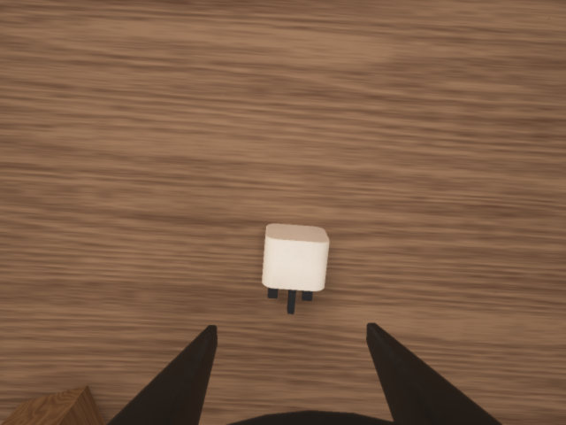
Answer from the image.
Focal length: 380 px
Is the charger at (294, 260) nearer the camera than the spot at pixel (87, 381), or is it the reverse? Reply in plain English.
Measured from the camera, the closer of the charger at (294, 260) and the spot at pixel (87, 381) is the charger at (294, 260).
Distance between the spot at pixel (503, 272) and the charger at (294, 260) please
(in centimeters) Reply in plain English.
The distance from the spot at pixel (503, 272) to the charger at (294, 260) is 14.5 cm.
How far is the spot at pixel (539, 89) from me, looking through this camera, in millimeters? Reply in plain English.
From the lens, the spot at pixel (539, 89) is about 226 mm away.
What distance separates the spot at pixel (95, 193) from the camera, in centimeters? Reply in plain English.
In camera coordinates, the spot at pixel (95, 193) has a depth of 23.6 cm.
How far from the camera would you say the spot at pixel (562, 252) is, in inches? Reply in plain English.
The z-distance from the camera to the spot at pixel (562, 252) is 9.8 in.
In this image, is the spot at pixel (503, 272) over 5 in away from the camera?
yes
